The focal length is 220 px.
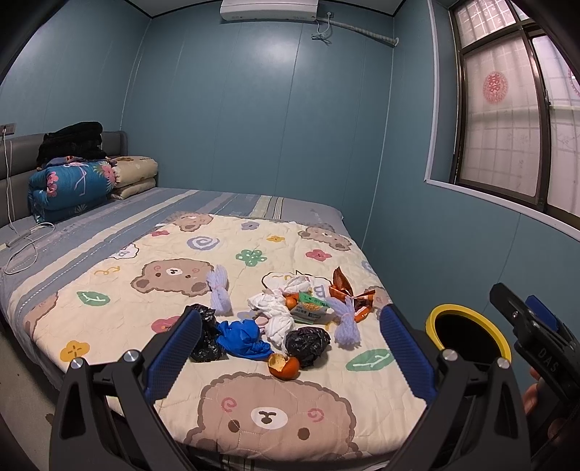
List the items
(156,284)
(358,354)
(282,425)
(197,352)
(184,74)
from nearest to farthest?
(282,425) < (197,352) < (358,354) < (156,284) < (184,74)

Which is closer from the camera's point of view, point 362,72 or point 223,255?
point 223,255

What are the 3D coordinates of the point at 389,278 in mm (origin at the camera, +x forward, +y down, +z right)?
(1354, 211, 650)

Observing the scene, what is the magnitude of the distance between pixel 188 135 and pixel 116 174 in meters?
0.79

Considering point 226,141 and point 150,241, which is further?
point 226,141

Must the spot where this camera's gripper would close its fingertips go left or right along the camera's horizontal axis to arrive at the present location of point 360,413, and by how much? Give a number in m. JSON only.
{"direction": "right", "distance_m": 0.099}

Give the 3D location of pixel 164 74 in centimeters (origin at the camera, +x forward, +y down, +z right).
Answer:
(148.0, -174.7, -127.4)

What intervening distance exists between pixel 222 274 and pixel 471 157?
4.129 ft

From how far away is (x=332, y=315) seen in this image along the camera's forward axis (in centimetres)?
47.2

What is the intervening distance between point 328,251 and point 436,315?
0.44m

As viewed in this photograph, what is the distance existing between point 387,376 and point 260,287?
36.7 centimetres

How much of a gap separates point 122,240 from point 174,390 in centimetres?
76.5

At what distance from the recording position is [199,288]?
20.14 inches

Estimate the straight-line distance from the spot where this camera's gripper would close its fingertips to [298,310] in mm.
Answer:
327

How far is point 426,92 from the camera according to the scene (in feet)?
3.01

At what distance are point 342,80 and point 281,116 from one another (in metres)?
0.64

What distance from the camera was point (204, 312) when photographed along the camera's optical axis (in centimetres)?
38.0

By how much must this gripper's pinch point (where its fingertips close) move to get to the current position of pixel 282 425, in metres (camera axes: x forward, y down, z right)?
(0.089, 0.196, -0.010)

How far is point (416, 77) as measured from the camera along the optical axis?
100.1cm

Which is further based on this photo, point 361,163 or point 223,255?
point 361,163

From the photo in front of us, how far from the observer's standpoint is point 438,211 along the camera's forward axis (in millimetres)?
885

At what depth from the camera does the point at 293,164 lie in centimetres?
180.8

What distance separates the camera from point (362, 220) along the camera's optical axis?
6.372ft

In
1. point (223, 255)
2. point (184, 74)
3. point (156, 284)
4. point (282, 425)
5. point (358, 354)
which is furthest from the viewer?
point (184, 74)

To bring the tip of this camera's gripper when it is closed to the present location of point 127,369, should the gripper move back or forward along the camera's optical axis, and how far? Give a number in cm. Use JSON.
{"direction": "back", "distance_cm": 7.5}

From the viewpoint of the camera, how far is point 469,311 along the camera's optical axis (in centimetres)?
46.1

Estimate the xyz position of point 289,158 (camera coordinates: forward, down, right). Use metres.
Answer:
(1.792, -0.745, -0.009)
